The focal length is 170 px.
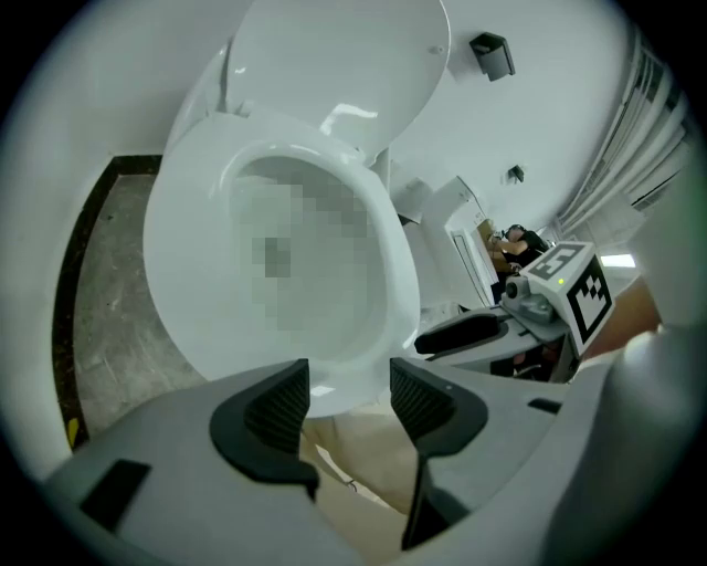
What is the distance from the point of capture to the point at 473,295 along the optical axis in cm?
72.4

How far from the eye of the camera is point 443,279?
2.849 ft

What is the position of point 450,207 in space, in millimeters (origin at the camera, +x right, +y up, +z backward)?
(528, 397, -790)

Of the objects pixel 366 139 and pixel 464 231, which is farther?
pixel 464 231

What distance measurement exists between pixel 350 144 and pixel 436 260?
31.10 inches

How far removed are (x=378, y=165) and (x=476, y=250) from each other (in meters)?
0.859

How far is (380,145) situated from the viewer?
0.318m

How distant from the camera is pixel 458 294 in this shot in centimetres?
79.3

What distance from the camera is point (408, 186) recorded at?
3.163 ft

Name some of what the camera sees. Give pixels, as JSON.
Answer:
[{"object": "seat", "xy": [182, 254]}]

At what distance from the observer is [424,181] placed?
94.8 centimetres

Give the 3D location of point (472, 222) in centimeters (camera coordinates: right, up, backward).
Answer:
(78.0, 37.6, -92.4)

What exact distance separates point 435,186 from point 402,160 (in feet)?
1.317

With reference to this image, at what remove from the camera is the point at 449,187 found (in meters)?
0.784

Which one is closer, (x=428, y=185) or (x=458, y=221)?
(x=458, y=221)

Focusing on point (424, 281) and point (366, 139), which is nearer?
point (366, 139)

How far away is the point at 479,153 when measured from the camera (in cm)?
75.2

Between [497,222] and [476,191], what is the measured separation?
2.000 m
